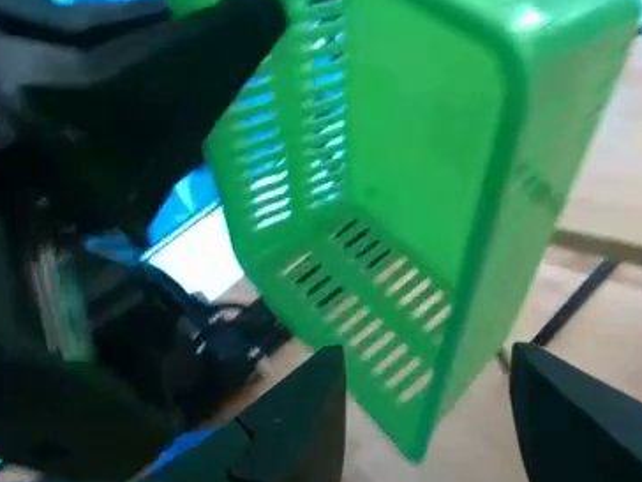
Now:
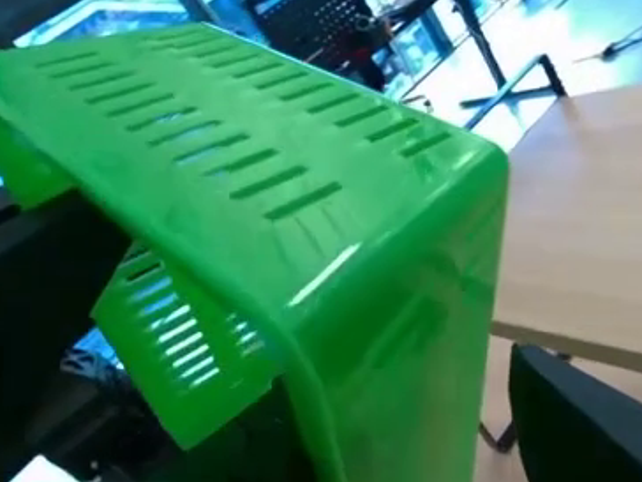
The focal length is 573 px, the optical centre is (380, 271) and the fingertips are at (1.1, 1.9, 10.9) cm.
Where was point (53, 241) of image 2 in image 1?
[212, 43]
